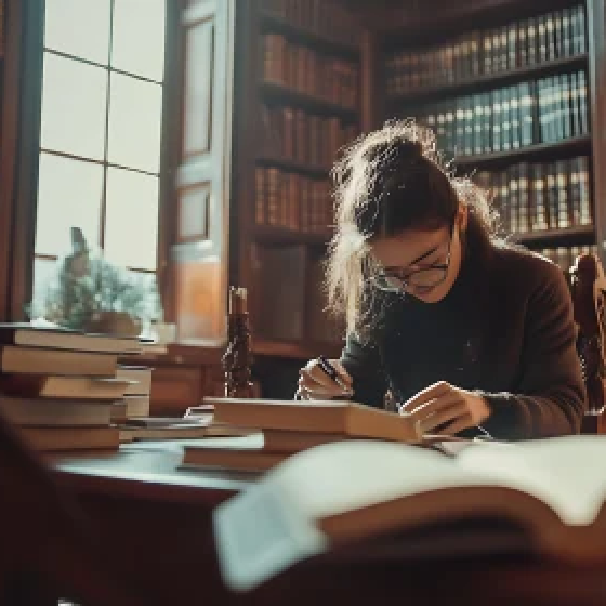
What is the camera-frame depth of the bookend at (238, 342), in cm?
169.0
